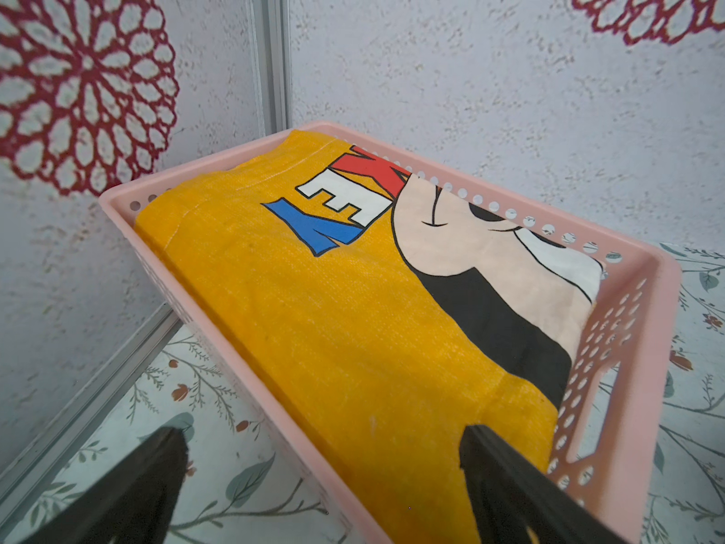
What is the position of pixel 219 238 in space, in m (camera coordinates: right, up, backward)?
(-0.094, 0.021, -0.190)

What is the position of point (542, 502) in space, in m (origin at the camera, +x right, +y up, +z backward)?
(0.040, -0.048, -0.073)

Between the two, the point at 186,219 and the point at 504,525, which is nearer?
the point at 504,525

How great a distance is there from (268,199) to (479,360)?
0.182 meters

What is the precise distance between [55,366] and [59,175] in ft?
0.447

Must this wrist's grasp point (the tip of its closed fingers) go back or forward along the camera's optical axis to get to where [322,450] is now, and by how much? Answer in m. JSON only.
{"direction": "forward", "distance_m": 0.028}

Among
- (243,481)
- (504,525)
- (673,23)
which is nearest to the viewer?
(504,525)

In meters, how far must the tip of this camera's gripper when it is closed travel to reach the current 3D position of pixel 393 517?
0.040

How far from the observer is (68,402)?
22.7 cm

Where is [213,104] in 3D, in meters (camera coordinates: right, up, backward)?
(-0.167, 0.176, -0.322)

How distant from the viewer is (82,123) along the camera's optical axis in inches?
7.74

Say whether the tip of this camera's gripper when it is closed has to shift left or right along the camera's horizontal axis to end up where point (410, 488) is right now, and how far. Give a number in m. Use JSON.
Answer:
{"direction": "right", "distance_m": 0.027}

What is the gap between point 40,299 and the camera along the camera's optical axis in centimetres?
19.3

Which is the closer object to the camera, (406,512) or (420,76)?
(406,512)

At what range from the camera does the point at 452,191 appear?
29.3 cm

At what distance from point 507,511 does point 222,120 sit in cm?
39.8

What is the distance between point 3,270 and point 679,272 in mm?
429

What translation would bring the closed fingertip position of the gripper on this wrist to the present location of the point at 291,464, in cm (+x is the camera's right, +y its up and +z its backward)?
(-3.2, -5.7, -8.2)

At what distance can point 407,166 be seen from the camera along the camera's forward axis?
31.4cm

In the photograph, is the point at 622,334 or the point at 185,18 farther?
the point at 185,18

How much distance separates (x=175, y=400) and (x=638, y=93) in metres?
0.483

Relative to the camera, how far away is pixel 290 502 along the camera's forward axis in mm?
166

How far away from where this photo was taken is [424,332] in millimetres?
172

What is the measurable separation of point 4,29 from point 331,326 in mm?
238

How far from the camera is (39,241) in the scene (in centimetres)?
18.6

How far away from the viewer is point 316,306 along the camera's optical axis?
0.163 m

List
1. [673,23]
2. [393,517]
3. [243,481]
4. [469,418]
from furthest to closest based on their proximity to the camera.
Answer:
1. [673,23]
2. [243,481]
3. [469,418]
4. [393,517]
